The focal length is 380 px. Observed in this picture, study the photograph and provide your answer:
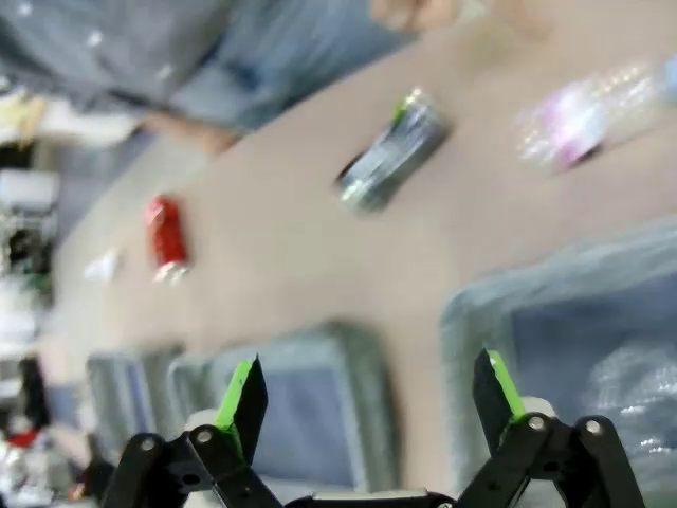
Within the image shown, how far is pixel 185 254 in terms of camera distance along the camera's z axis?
1.929 ft

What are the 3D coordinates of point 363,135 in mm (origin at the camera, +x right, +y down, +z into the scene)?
(32, -138, 399)

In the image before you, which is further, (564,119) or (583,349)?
(583,349)

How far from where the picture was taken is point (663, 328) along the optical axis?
0.226 metres

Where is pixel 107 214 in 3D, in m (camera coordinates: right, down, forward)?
(-1.772, -0.401, 2.669)

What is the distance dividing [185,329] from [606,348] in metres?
0.573

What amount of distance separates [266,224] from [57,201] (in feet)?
15.506

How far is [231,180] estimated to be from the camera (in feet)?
1.739

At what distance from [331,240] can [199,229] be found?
0.255 m

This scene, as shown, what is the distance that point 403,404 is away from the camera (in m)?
0.370

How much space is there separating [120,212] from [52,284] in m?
2.383

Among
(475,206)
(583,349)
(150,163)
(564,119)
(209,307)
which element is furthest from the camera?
(150,163)

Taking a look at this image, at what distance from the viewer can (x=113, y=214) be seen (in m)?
2.585

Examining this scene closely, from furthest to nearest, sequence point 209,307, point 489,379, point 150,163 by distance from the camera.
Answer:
point 150,163 > point 209,307 > point 489,379

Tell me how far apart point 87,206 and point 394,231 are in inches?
140.33

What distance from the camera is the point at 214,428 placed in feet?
0.316

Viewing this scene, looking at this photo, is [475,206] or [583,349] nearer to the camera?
[583,349]

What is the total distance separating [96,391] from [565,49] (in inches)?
36.72

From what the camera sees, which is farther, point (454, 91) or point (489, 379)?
point (454, 91)

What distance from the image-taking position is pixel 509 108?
0.305 m

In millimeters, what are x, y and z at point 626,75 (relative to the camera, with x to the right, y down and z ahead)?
(252, -163, 234)

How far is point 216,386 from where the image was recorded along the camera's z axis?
520 mm

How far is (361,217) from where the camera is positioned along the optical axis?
40.2 centimetres
